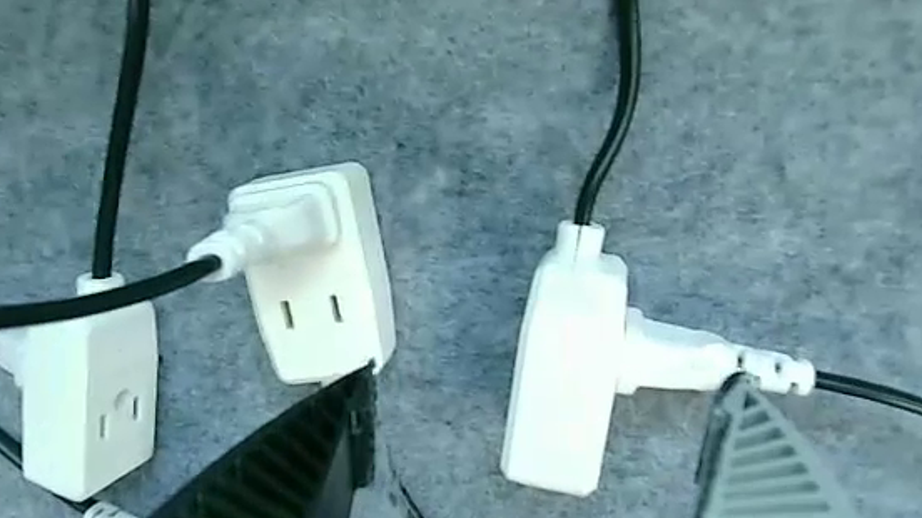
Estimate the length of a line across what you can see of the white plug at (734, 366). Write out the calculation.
True span ≈ 3.9 cm
Edge pixels: (625, 351), (813, 377)
Span in the image = √((813 - 625)² + (377 - 351)²) = 190 px
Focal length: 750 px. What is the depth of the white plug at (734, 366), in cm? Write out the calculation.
Depth = focal length × true span / span in the image = 750 × 3.9 / 190 = 15.4 cm
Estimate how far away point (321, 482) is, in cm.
10.6
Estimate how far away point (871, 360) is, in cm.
16.7
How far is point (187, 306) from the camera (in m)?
0.197
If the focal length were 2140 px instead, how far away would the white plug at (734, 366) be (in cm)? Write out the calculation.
Depth = focal length × true span / span in the image = 2140 × 3.9 / 190 = 43.9 cm
